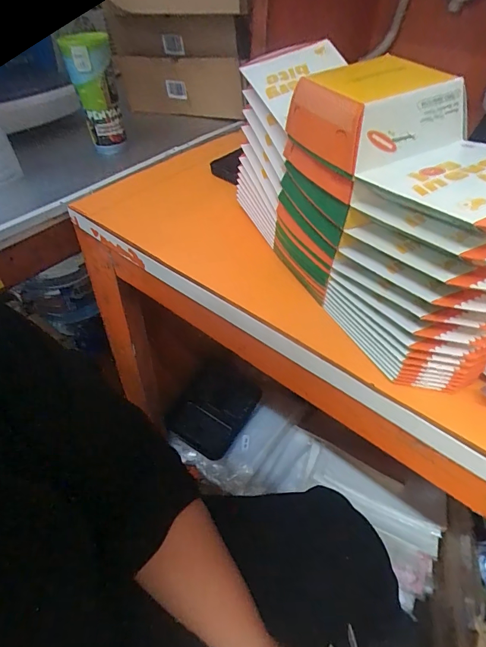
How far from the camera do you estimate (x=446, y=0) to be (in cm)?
75.0

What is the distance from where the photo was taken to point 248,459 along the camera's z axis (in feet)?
2.894

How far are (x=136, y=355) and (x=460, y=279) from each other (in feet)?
1.757

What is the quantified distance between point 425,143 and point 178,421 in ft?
2.633

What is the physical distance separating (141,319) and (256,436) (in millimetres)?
448

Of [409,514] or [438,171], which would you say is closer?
[438,171]

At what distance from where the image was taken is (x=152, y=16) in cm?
64.3

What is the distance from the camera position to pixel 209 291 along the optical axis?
0.429 m

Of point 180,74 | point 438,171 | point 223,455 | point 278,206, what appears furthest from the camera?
point 223,455

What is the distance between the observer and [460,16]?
0.765 metres

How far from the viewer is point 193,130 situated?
31.58 inches

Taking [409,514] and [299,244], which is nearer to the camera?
[299,244]

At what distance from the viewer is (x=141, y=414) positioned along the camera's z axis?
0.587m

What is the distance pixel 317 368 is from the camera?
38.0cm

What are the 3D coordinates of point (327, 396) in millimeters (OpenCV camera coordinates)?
(83, 72, 393)

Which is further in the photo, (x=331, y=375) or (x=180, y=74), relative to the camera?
(x=180, y=74)

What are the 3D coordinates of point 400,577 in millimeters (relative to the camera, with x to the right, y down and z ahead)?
(298, 481, 748)

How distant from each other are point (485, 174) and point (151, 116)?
2.334ft

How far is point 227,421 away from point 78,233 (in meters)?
0.586

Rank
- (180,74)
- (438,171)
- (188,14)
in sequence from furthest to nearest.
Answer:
(180,74)
(188,14)
(438,171)

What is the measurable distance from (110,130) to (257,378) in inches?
24.99

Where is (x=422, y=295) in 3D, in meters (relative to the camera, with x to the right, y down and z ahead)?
(0.135, -0.021, 0.299)

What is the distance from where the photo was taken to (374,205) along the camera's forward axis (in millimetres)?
324
